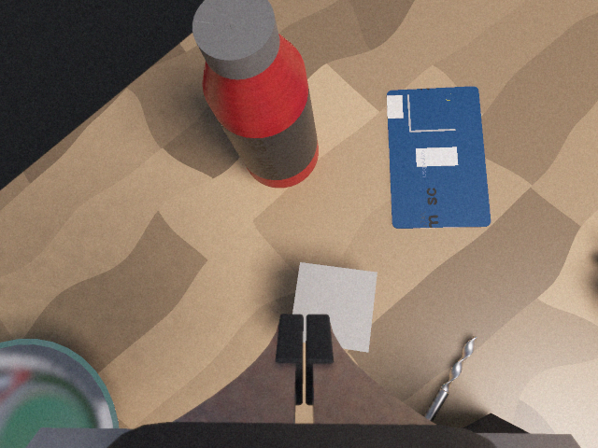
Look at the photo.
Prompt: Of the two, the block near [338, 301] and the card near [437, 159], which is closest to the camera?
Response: The block

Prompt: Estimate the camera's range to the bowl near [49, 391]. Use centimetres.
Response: 26.8 cm

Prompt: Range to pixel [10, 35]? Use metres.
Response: 1.408 m

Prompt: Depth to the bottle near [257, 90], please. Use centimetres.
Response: 18.9 cm

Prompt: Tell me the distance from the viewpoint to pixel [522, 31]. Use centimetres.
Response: 29.4 cm

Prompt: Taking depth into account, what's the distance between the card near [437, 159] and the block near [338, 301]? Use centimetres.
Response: 10.8 cm

